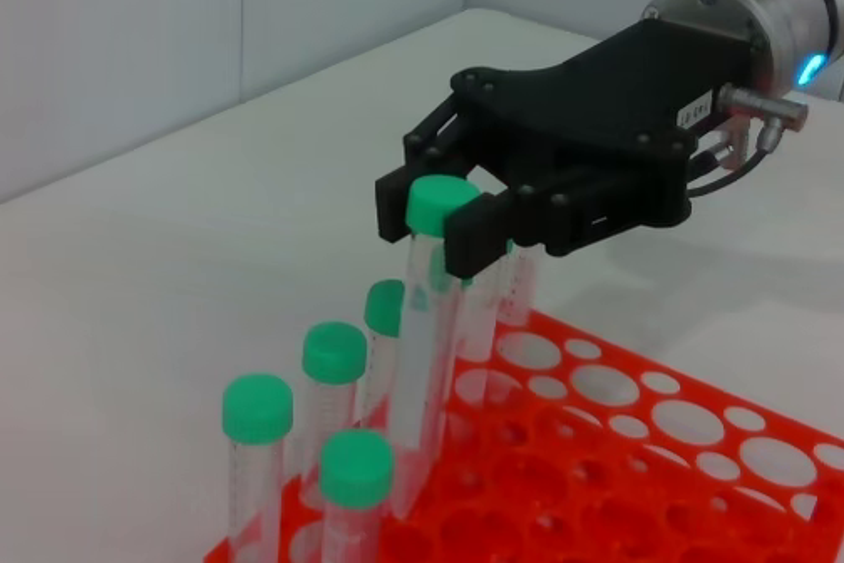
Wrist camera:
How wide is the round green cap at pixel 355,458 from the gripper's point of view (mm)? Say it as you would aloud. twenty millimetres
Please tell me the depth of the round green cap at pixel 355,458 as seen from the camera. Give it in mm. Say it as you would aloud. two hundred eighty-seven millimetres
